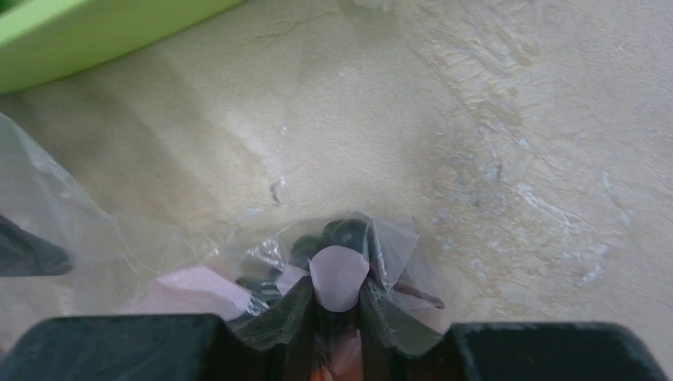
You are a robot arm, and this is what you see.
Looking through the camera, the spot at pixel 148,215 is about 8.3 in away.
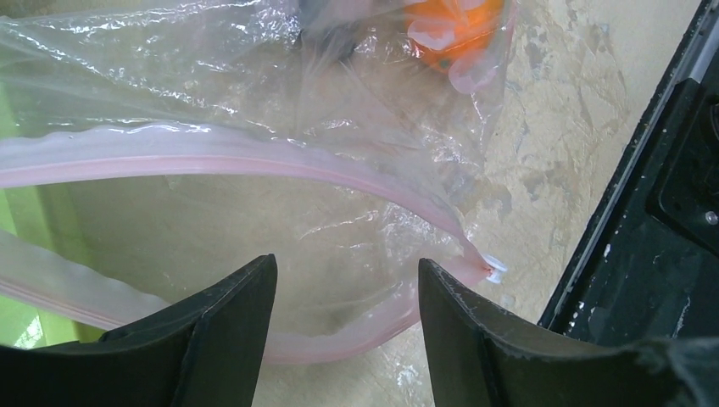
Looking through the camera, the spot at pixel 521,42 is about 10.7 in away.
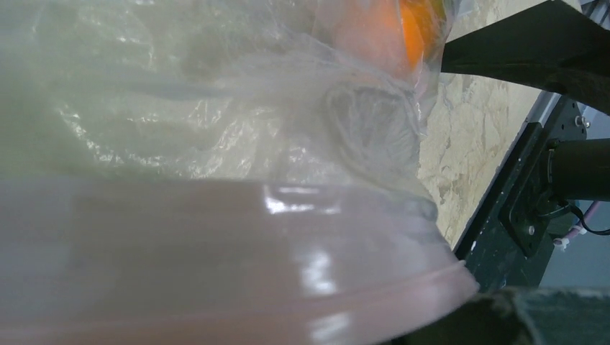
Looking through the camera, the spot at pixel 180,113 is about 6.3 in away.
